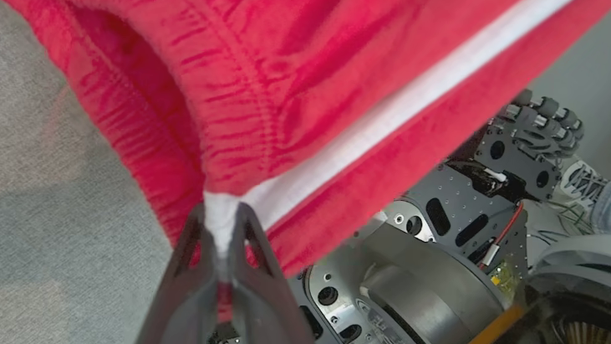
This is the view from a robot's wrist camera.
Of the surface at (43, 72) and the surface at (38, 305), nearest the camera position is the surface at (43, 72).
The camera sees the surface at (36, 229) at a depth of 7 inches.
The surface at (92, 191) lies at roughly 7 inches from the camera.
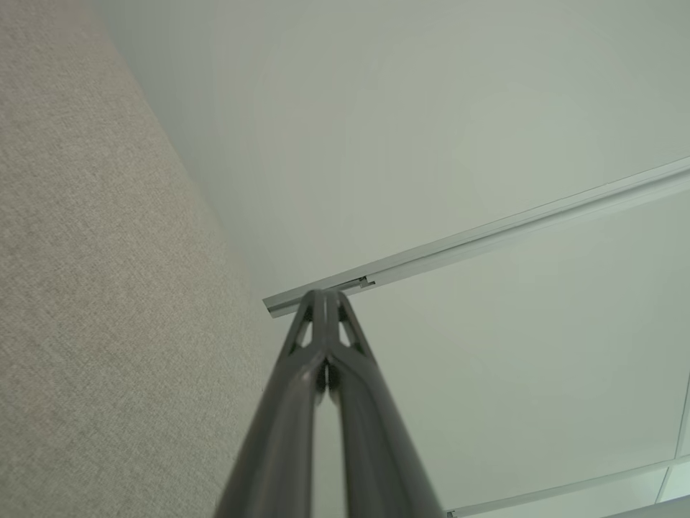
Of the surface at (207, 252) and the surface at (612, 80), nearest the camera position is the surface at (207, 252).
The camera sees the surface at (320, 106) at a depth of 23 inches.
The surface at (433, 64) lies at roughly 22 inches from the camera.
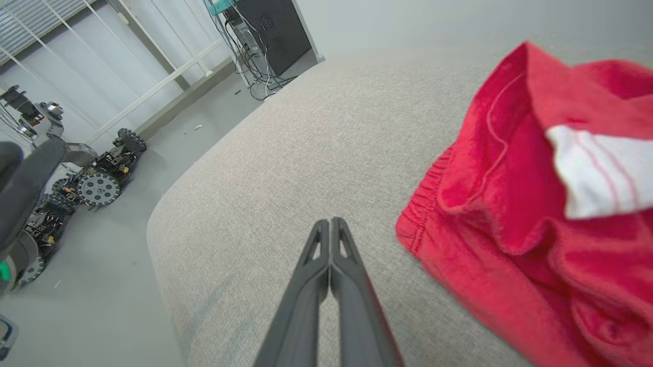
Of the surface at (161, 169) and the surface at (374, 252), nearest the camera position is the surface at (374, 252).
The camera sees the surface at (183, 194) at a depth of 15 inches.
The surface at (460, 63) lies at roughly 12 inches from the camera.
